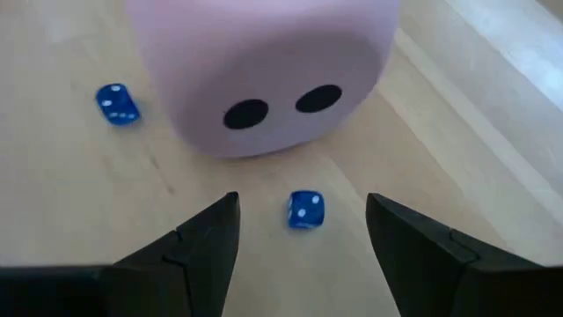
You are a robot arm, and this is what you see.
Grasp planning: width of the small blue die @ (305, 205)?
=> 1.5 centimetres
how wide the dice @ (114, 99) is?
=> 1.4 centimetres
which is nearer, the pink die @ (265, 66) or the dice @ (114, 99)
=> The pink die
